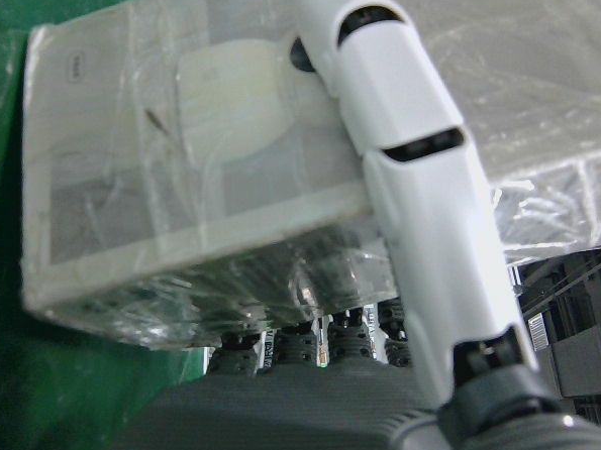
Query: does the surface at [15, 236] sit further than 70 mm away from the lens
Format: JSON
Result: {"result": true}
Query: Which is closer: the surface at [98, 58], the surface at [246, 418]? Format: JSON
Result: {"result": "surface at [246, 418]"}
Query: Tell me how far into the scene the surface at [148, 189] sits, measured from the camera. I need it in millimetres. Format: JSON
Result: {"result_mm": 112}
